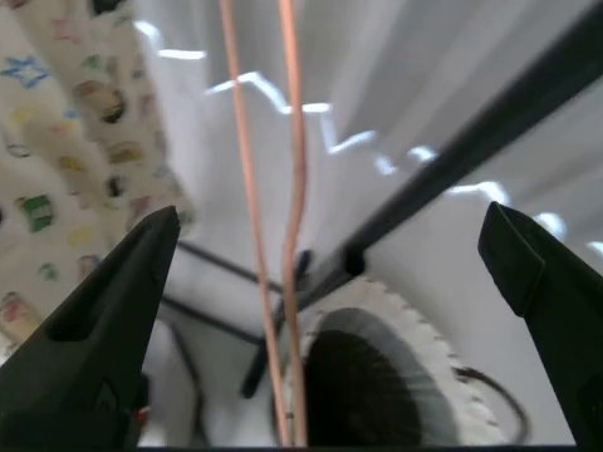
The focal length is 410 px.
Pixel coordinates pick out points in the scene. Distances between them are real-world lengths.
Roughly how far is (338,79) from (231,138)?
14.18 inches

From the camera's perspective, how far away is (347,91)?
1120 mm

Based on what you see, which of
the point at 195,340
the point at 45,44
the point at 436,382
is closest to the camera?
the point at 45,44

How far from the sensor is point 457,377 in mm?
681

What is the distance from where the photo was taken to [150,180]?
0.528 meters

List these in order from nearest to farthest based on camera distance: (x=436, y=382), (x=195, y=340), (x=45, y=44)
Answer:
(x=45, y=44) → (x=436, y=382) → (x=195, y=340)

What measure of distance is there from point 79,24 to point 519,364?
1.337 meters

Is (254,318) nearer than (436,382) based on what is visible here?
No

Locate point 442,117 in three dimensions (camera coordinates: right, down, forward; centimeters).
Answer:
(37.0, -28.4, 105.7)

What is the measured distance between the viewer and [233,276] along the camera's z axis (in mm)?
1107

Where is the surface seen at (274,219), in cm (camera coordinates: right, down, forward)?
(-7.7, -2.0, 118.1)

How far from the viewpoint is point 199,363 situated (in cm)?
102.7

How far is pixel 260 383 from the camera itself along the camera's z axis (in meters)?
1.030

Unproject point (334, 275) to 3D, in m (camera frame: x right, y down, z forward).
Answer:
(0.035, 0.051, 0.422)

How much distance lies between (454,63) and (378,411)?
0.815 m

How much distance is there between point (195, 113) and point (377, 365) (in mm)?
882

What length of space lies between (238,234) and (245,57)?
0.508 metres

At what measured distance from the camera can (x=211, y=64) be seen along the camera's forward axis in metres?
1.183

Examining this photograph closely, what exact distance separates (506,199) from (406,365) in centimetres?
72.0

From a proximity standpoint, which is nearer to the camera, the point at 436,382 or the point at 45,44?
the point at 45,44

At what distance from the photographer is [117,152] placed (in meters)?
0.456

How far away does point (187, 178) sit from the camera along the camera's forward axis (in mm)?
1169

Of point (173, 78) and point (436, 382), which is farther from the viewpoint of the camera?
point (173, 78)
